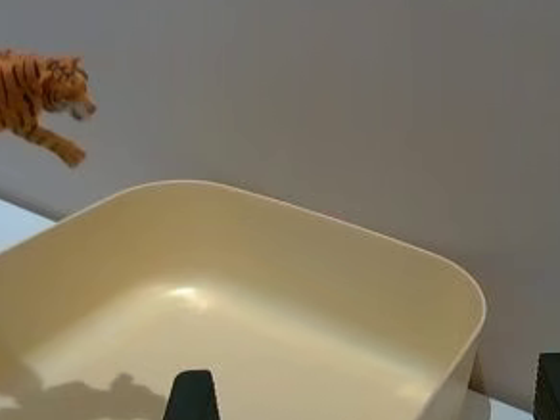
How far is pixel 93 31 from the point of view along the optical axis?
50.8 centimetres

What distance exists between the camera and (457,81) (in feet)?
1.238

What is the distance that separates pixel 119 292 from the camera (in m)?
0.503

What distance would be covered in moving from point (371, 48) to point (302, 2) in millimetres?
46

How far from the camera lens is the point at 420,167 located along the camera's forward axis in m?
0.410

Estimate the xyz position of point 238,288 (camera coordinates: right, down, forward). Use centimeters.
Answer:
(-2.6, 5.2, 50.4)

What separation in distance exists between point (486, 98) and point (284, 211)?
0.485ft

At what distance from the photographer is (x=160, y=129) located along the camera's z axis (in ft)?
1.676

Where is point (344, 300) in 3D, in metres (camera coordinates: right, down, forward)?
(0.040, 0.055, 0.462)

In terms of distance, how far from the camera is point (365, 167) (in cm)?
43.1

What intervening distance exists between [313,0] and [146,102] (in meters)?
0.152

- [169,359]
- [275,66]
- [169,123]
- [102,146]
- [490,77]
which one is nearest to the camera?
[490,77]

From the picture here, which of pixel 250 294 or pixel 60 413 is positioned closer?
pixel 60 413

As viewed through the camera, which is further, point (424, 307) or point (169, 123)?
point (169, 123)

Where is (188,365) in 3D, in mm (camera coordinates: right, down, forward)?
(-54, 94, 464)

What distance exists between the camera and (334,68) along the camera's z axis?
0.415m

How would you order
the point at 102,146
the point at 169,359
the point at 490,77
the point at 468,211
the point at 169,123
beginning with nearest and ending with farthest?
the point at 490,77, the point at 468,211, the point at 169,359, the point at 169,123, the point at 102,146

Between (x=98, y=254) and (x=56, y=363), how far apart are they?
0.070 meters

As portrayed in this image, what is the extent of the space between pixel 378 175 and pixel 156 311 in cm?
18.0

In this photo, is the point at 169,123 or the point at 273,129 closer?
the point at 273,129

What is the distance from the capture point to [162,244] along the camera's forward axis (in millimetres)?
511

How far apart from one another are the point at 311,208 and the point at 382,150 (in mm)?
68

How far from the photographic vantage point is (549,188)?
1.222 feet
